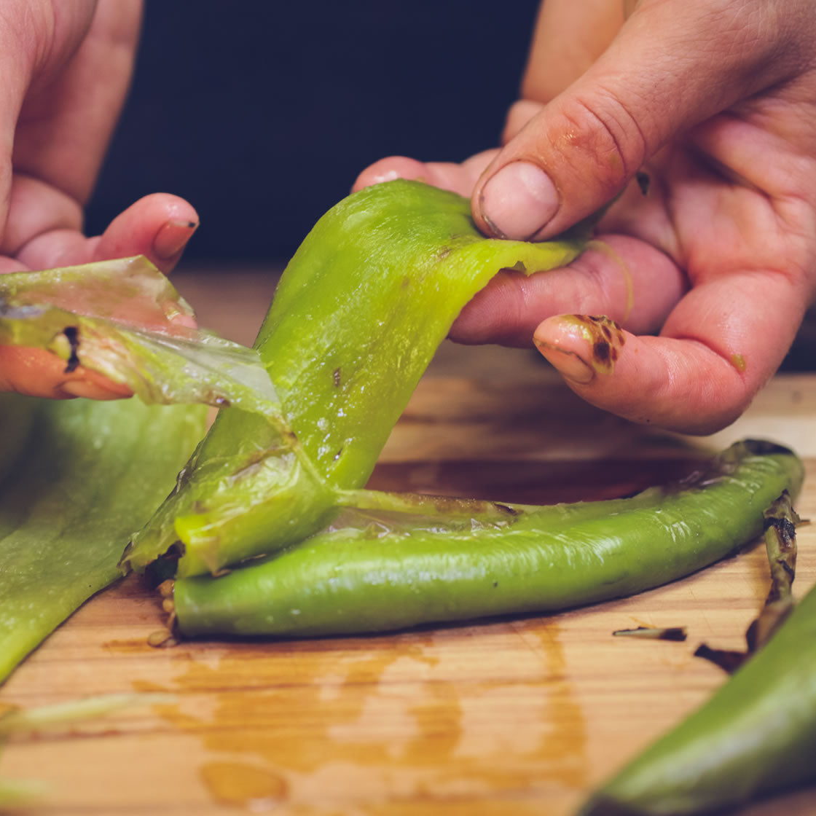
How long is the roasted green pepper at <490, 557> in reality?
12.5 centimeters.
